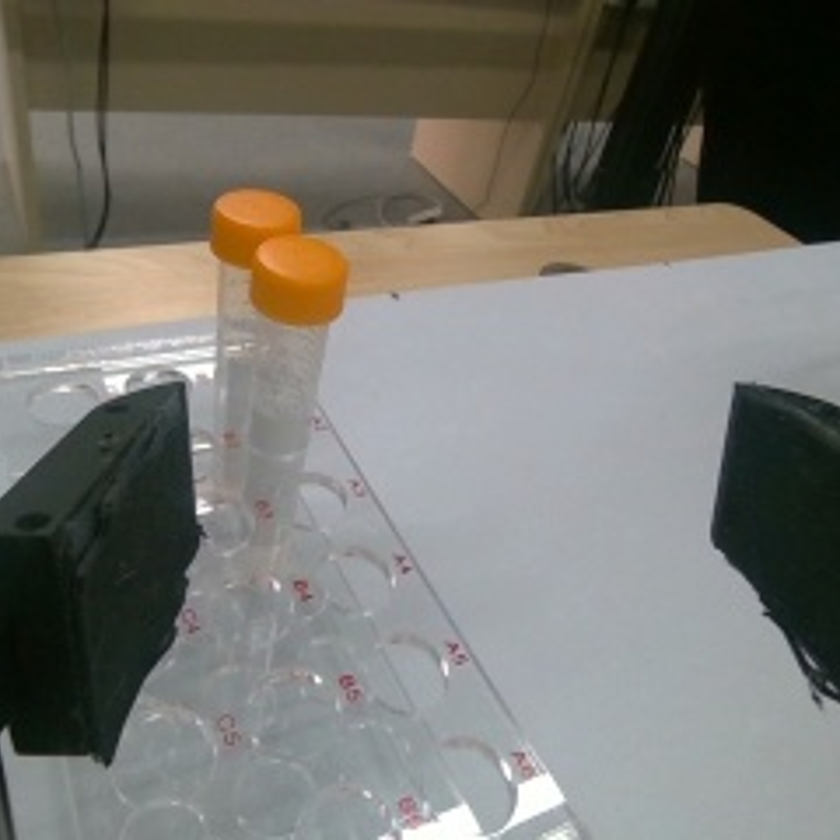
Question: Width of the orange cap located at (299, 288) greater than 9 millimetres?
Answer: yes

